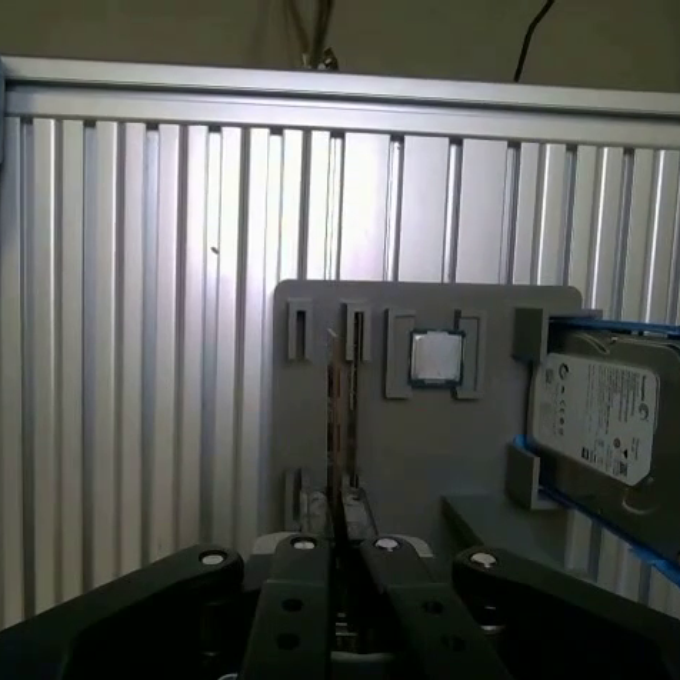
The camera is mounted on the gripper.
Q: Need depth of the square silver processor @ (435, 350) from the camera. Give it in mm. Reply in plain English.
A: Seen from the camera, the square silver processor @ (435, 350) lies at a depth of 359 millimeters.
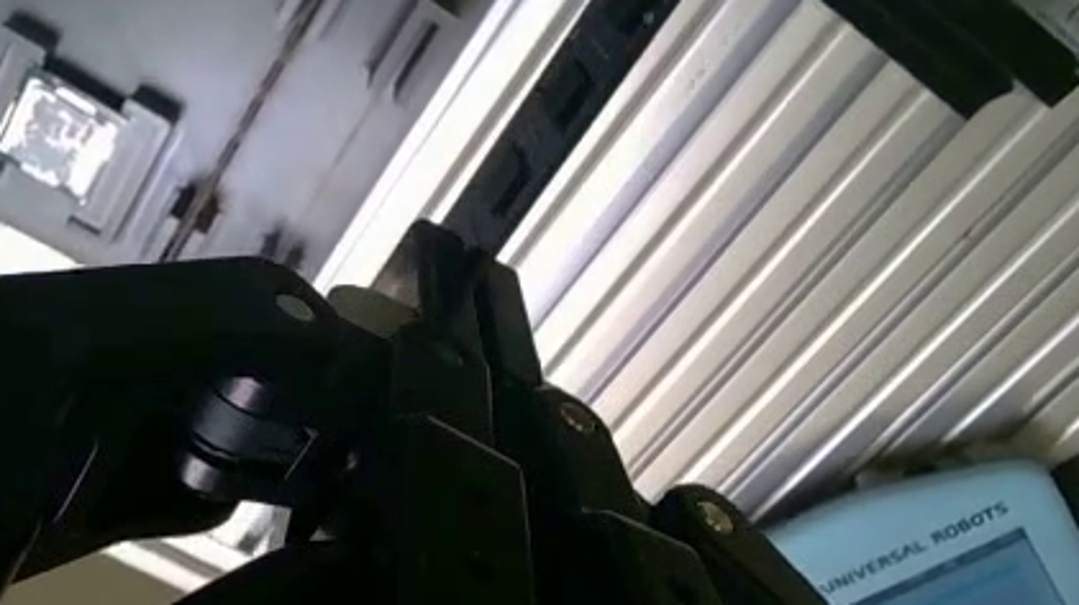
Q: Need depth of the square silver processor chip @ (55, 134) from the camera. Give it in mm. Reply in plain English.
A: Seen from the camera, the square silver processor chip @ (55, 134) lies at a depth of 348 millimeters.
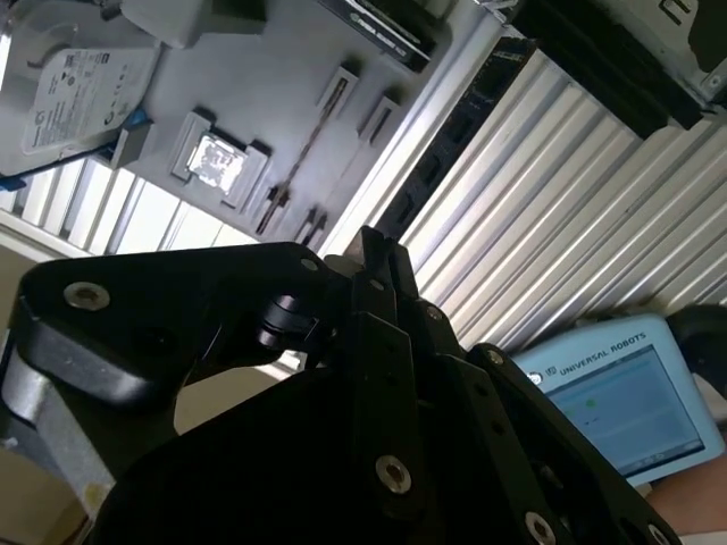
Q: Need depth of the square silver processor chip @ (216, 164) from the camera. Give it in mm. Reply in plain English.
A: Seen from the camera, the square silver processor chip @ (216, 164) lies at a depth of 340 millimeters.
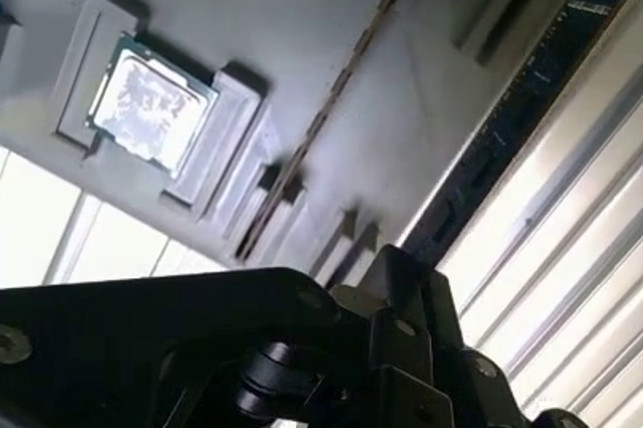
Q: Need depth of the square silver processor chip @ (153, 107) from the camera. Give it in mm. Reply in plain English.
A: Seen from the camera, the square silver processor chip @ (153, 107) lies at a depth of 223 millimeters.
